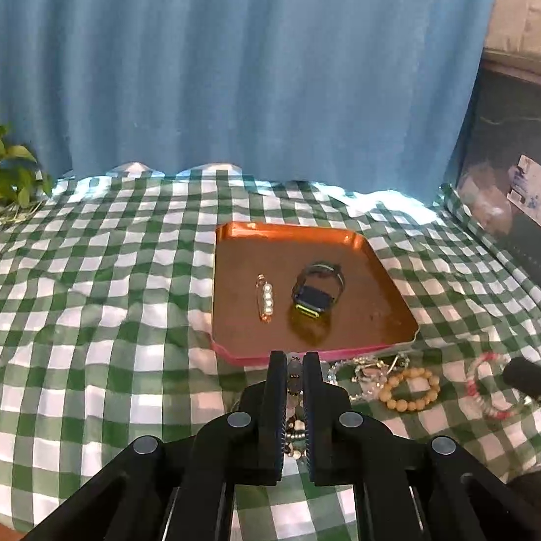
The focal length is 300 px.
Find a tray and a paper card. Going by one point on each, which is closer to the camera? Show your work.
Tray: at (371, 319), depth: about 38.9 cm
Paper card: at (540, 195), depth: about 43.2 cm
Depths: 38.9 < 43.2
Answer: tray
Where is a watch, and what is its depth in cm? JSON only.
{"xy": [311, 301], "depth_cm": 37.5}
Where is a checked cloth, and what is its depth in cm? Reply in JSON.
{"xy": [54, 337], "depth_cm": 27.0}
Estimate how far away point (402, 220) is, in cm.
64.3
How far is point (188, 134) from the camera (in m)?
0.546
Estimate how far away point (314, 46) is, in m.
0.435
